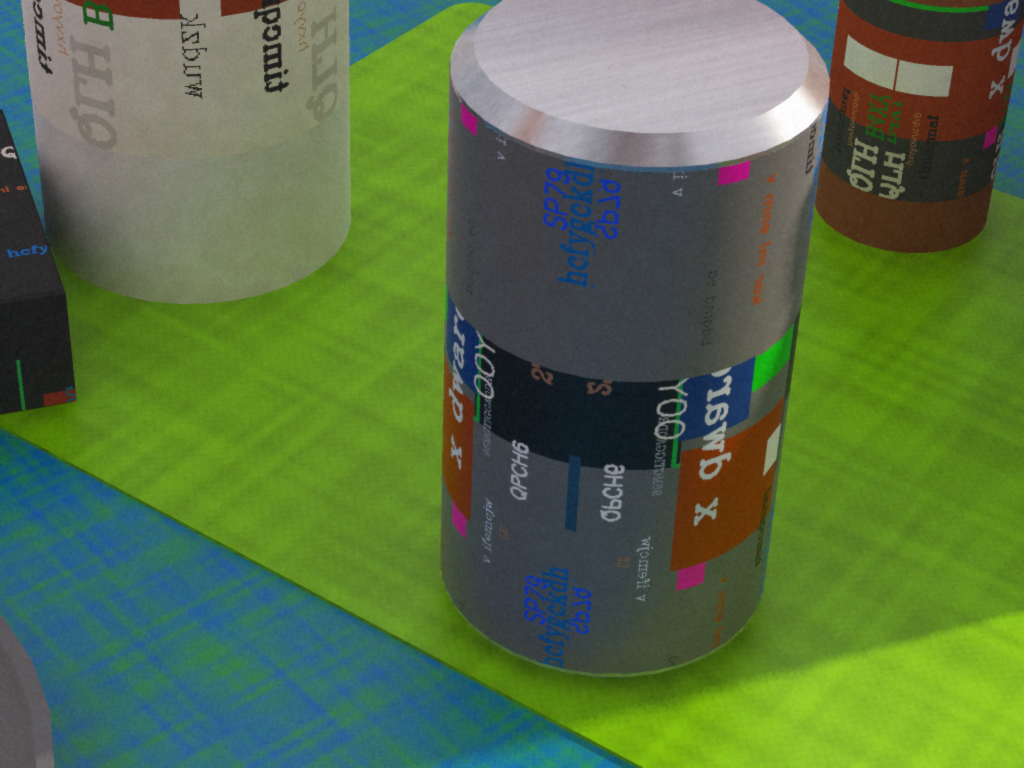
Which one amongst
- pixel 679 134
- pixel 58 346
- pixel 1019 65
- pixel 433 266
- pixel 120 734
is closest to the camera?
pixel 679 134

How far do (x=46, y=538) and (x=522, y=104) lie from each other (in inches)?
6.21

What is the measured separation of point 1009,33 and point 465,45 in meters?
0.19

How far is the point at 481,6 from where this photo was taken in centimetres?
66.6

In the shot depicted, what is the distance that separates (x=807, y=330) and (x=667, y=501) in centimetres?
13.8

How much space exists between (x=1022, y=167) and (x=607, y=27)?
23.9 cm

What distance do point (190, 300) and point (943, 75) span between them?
0.19 metres

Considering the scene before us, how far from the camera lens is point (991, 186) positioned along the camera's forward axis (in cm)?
57.0

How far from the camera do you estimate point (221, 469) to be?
0.49 m

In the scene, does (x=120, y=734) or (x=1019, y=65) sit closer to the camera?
(x=120, y=734)

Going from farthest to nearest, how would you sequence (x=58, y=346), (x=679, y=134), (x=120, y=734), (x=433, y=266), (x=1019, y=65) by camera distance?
(x=1019, y=65), (x=433, y=266), (x=58, y=346), (x=120, y=734), (x=679, y=134)

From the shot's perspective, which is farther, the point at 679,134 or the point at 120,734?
the point at 120,734

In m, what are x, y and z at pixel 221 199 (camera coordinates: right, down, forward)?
(-0.067, -0.043, 0.523)

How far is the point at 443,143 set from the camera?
0.60 metres

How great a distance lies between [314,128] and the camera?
528 mm

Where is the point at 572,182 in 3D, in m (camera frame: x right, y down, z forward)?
(0.010, -0.033, 0.372)

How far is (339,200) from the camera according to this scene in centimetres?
55.2

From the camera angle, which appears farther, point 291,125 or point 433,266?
point 433,266

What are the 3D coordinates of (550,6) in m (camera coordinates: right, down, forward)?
(0.007, -0.067, 0.403)

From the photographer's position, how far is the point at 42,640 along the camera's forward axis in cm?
44.6

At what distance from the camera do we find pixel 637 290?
0.38 m

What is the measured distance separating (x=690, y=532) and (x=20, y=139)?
26.0 cm

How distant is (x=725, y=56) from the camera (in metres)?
0.39
